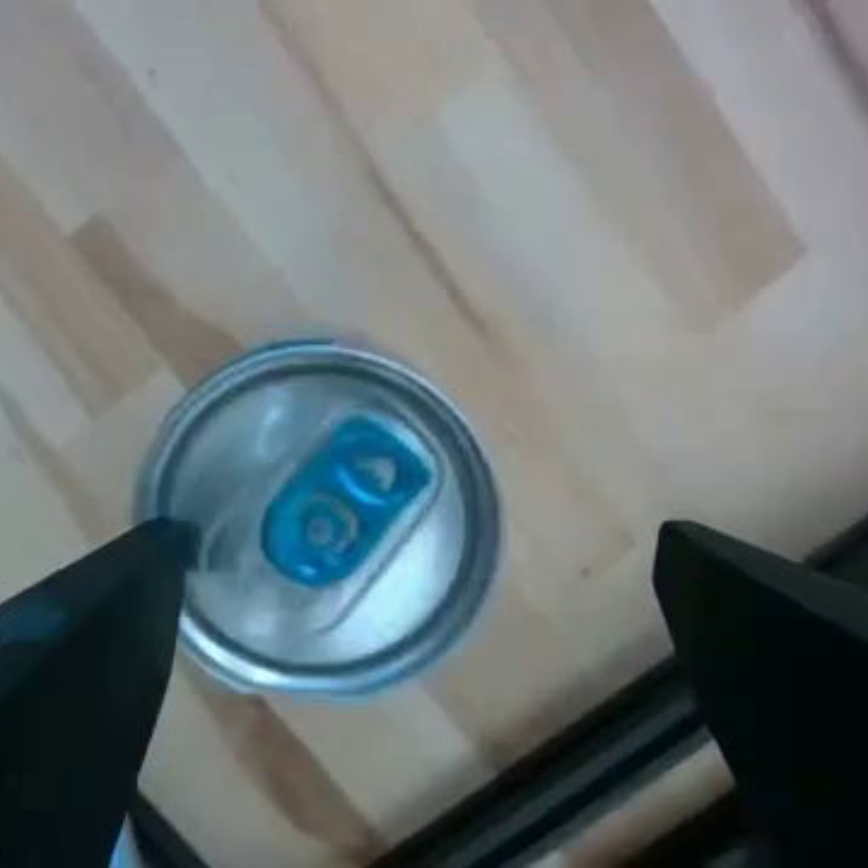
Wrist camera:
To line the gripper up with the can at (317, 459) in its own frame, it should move 3 cm left and 4 cm down.
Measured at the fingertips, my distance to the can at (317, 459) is 14 cm.
